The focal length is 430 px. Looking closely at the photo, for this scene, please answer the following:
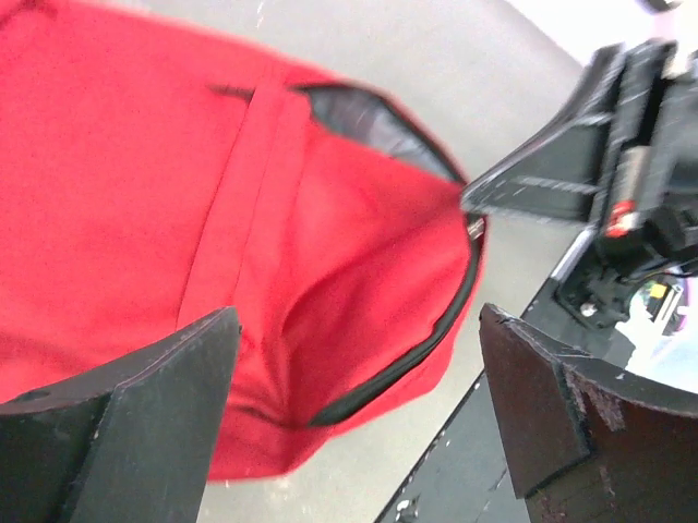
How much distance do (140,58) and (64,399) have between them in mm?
347

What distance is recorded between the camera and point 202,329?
118mm

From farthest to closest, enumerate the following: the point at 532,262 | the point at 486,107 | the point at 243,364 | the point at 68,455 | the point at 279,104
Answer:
1. the point at 486,107
2. the point at 532,262
3. the point at 279,104
4. the point at 243,364
5. the point at 68,455

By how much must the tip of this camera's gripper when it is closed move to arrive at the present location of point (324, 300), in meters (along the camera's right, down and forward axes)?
(-0.022, 0.007, 0.149)

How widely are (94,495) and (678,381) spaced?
535 mm

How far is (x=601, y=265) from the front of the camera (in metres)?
0.450

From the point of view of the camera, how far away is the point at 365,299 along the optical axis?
27.6cm

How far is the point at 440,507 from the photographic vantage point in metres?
0.335

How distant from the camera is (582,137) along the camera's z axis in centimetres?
23.9

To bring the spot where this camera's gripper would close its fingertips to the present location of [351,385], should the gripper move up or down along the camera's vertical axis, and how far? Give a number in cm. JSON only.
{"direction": "down", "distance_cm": 5.2}

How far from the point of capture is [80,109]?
0.315 m

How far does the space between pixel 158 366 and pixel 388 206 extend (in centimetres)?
28.9

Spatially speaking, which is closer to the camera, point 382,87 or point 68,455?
point 68,455

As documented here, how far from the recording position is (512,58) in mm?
552

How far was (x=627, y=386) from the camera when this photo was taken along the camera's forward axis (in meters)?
0.078

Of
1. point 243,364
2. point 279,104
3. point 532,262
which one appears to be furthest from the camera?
point 532,262

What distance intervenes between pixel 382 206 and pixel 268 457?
0.209m

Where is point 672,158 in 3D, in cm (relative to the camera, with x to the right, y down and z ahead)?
(16.5, -5.4, 21.9)

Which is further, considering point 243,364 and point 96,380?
point 243,364

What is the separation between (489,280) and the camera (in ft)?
1.395

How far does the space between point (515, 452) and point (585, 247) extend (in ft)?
1.340

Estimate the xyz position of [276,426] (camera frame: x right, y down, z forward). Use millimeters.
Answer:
(-49, 103, 267)

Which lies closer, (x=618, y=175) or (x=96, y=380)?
(x=96, y=380)

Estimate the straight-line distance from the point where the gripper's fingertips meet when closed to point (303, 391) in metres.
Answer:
0.138

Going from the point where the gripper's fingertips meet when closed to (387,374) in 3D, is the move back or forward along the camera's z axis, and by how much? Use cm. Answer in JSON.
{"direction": "forward", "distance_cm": 9.6}

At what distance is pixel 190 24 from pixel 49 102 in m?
0.188

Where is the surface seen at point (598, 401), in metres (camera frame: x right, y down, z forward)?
(0.043, 0.024, 0.074)
